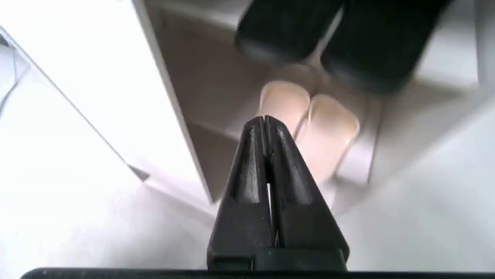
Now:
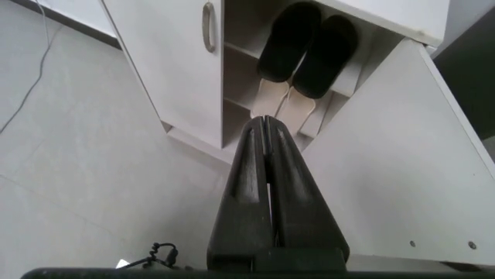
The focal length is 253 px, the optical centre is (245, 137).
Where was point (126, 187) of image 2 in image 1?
[82, 259]
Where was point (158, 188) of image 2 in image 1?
[126, 259]
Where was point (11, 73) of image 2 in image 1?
out of view
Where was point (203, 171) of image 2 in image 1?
[189, 232]
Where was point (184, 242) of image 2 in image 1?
out of view
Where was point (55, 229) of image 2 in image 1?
out of view
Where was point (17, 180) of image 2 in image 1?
out of view
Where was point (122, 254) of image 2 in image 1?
out of view
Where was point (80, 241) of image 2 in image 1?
out of view
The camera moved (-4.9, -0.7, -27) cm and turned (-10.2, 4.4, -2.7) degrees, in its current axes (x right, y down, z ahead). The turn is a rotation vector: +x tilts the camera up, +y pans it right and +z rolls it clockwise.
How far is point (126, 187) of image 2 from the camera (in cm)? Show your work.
Same point in image 1: (82, 259)
Lens distortion: small
Without the rotation = (82, 259) rotated by (10.2, -4.4, 2.7) degrees = (60, 204)
Parallax in x = 60 - 126 = -66 px
Pixels from centre = 60 - 245 = -185 px
Depth = (focal length · move right - pixels from centre · move ahead) / parallax = (253 · (-4.9) - (-185) · (-27)) / (-66) = (-1239.7 - 4995) / (-66) = -6234.7 / (-66) = 94.5 cm
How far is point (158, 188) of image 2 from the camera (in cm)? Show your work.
Same point in image 1: (126, 259)
Lens distortion: small
Without the rotation = (126, 259) rotated by (10.2, -4.4, 2.7) degrees = (106, 205)
Parallax in x = 106 - 158 = -52 px
Pixels from centre = 106 - 245 = -139 px
Depth = (focal length · move right - pixels from centre · move ahead) / parallax = (253 · (-4.9) - (-139) · (-27)) / (-52) = (-1239.7 - 3753) / (-52) = -4992.7 / (-52) = 96.0 cm
